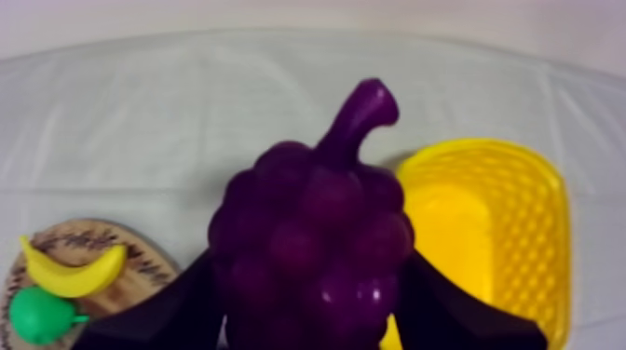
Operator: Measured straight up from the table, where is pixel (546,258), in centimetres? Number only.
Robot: 7.2
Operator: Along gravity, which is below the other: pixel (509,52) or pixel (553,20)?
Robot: pixel (509,52)
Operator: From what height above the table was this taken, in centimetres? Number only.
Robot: 35.7
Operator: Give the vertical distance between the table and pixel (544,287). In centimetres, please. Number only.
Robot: 7.0
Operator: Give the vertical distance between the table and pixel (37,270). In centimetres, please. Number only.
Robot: 3.5
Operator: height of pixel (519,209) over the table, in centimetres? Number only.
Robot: 4.3
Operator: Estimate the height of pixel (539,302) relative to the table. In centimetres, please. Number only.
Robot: 6.6
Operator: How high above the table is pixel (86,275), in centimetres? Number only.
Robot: 3.6
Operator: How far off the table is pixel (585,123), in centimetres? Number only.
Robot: 0.0
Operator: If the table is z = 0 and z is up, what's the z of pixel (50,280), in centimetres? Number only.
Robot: 3.5
